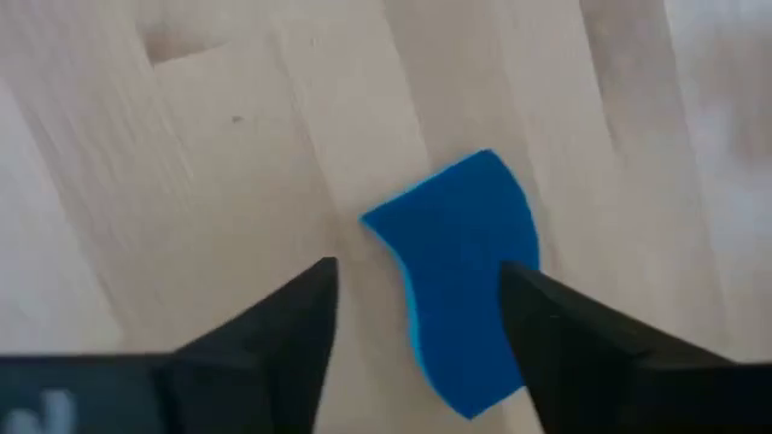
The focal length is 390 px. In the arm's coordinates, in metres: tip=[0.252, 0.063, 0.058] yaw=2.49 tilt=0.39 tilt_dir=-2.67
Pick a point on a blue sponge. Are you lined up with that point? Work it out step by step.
Blue sponge: pixel (465, 271)
Spot straight below the gripper: (382, 254)
Offset right in the image ≈ 0.036 m
Offset up in the image ≈ -0.008 m
Image right, in the arm's axes = (cos(yaw), sin(yaw)) = (cos(2.49), sin(2.49)) = (-0.795, 0.606)
Image up, in the arm's axes = (-sin(yaw), cos(yaw)) = (-0.606, -0.795)
Move = offset right × image right + offset up × image up = 0.036 × (-0.795, 0.606) + (-0.008) × (-0.606, -0.795) = (-0.024, 0.028) m
New position = tip + move = (0.252, 0.063) + (-0.024, 0.028) = (0.228, 0.091) m
Length of the move = √((-0.024)² + 0.028²) = 0.037 m
Lined up (within 0.02 m)? 0.037 ≥ 0.02, so no
